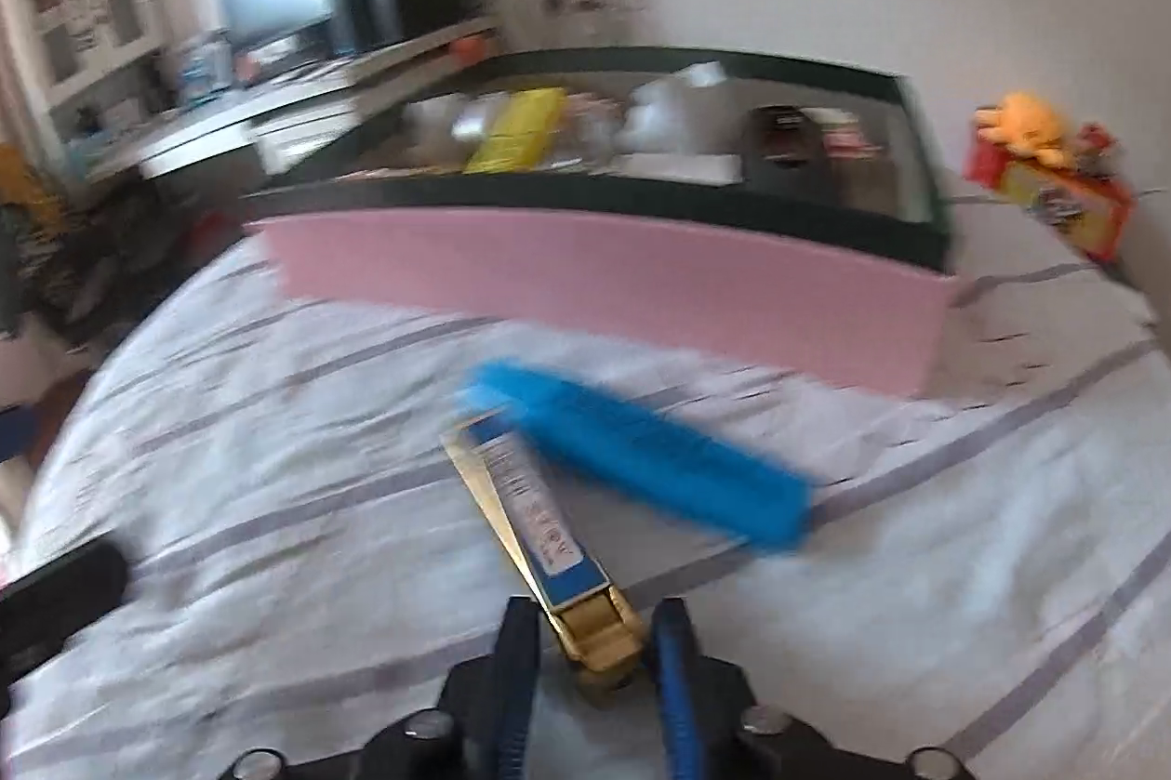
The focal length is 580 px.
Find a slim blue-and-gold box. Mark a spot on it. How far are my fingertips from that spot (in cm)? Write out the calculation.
Where the fingertips would meet: at (595, 631), depth ≈ 12.9 cm
Slim blue-and-gold box: at (548, 552), depth ≈ 11.6 cm
Ahead = object depth − fingertip depth = 11.6 − 12.9 = -1.3 cm
Right of the fingertips ≈ -1.0 cm
Down from the fingertips ≈ -2.0 cm
Total distance = √(ahead² + right² + down²) = √((-1.3)² + (-1.0)² + (-2.0)²) = 2.6 cm
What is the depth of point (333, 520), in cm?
15.5
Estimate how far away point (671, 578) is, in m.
0.133
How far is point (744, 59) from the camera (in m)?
0.274
